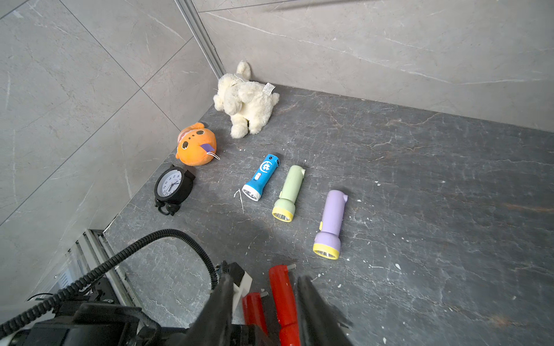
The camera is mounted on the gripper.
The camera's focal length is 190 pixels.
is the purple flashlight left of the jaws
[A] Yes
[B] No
B
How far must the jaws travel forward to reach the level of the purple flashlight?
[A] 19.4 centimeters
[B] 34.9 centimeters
A
